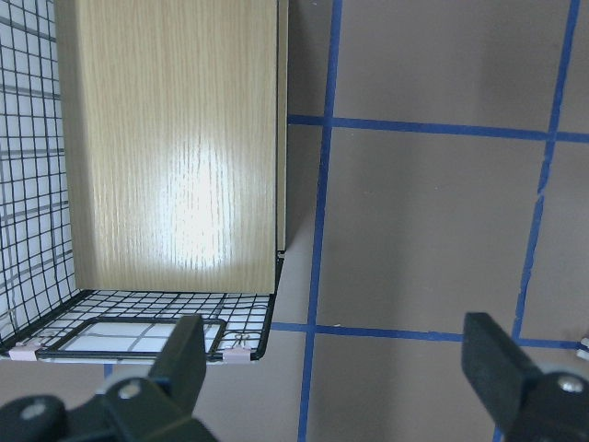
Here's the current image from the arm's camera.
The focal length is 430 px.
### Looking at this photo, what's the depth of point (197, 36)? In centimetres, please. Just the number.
39.2

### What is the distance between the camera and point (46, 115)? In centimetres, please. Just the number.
41.8

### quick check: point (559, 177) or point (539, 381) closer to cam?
point (539, 381)

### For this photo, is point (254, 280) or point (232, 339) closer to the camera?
point (232, 339)

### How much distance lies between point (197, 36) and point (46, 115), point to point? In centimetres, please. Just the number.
17.0

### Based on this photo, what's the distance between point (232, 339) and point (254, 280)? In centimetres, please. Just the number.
9.4

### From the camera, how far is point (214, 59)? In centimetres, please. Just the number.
39.7

